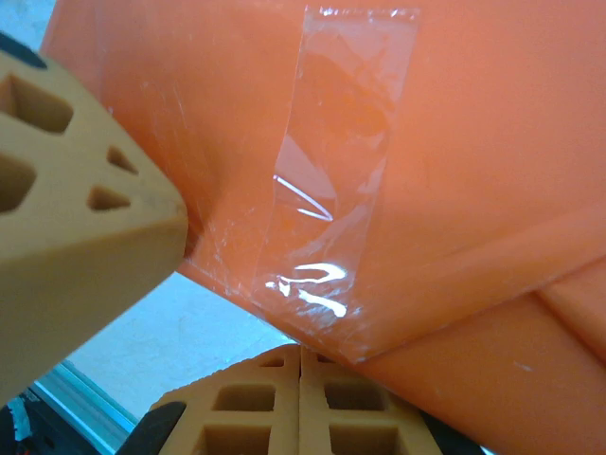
distance from camera to the surface at [144, 331] - 11 inches.
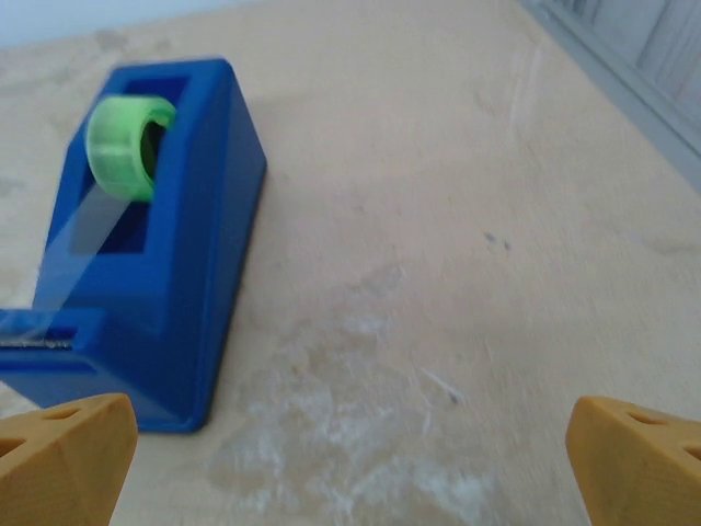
distance from camera to the surface at [18, 262] - 9 inches.
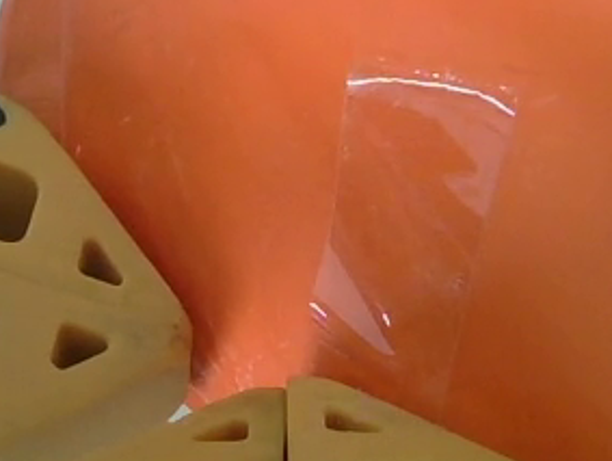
distance from camera to the surface at [556, 362] - 3 inches.
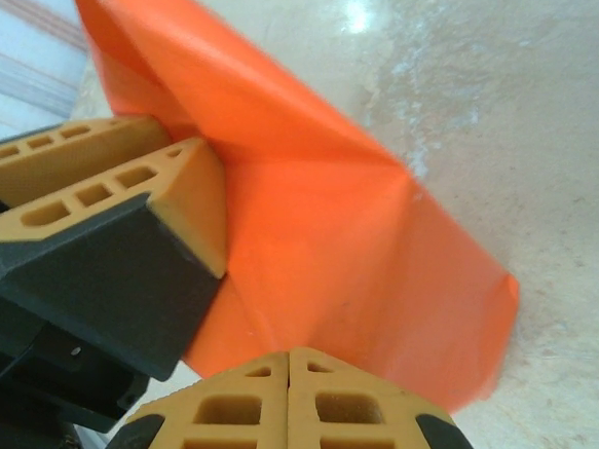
distance from camera to the surface at [281, 26] - 14 inches.
